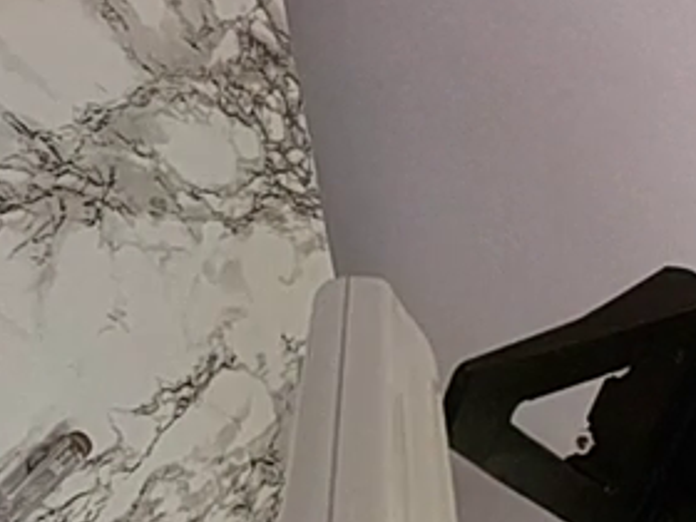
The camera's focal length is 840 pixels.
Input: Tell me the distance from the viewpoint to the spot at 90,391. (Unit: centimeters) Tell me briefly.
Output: The spot at 90,391 has a depth from the camera of 38.7 centimeters.
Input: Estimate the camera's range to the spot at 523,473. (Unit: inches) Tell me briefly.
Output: The distance between the lens and the spot at 523,473 is 6.2 inches.
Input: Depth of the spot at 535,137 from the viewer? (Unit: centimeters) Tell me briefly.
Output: The distance between the lens and the spot at 535,137 is 61.3 centimeters.
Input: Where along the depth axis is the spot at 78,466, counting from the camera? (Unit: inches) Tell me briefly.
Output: Relative to the camera, the spot at 78,466 sits at a depth of 14.6 inches.
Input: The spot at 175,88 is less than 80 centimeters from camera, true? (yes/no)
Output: yes
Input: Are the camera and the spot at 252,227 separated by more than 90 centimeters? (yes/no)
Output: no
